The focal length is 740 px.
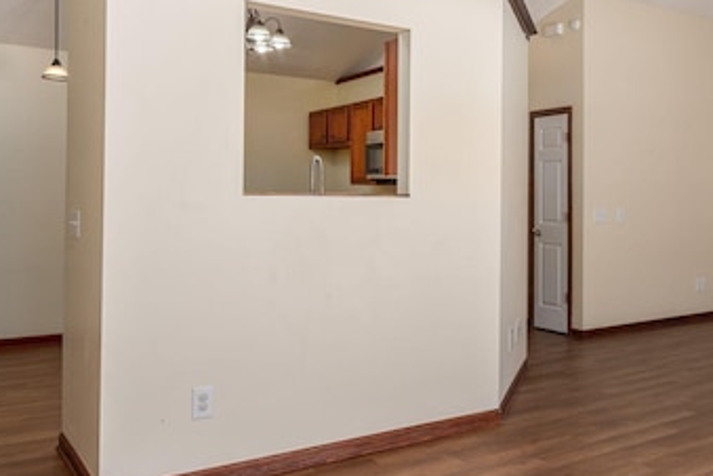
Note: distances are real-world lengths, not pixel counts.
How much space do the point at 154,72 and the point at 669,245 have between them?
556 centimetres

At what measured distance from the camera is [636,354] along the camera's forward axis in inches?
225

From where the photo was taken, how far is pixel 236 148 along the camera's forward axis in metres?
3.29

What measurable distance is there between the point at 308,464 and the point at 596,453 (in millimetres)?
1384

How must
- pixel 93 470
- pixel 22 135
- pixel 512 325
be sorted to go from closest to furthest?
pixel 93 470 < pixel 512 325 < pixel 22 135

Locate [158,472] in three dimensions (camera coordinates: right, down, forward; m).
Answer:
(-0.79, 0.95, 3.18)

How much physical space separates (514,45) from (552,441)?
8.06 feet

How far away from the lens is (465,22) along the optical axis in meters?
3.83

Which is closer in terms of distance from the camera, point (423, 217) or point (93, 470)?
point (93, 470)

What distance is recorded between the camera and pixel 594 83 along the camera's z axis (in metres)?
6.44

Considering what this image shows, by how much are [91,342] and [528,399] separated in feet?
8.45

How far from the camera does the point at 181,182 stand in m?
3.18

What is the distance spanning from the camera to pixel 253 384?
336 centimetres

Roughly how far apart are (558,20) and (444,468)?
465 cm

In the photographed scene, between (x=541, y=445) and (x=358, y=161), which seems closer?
(x=541, y=445)

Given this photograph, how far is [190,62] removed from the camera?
3175mm

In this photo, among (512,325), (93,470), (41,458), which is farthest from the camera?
(512,325)

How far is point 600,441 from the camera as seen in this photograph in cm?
370

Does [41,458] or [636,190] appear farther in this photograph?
[636,190]

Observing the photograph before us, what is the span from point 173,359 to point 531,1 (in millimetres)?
4601

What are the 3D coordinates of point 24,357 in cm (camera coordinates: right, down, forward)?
(-249, 90, 608)

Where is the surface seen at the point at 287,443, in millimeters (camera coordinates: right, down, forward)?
(-298, 924, 3447)

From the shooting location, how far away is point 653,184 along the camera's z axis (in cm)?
685
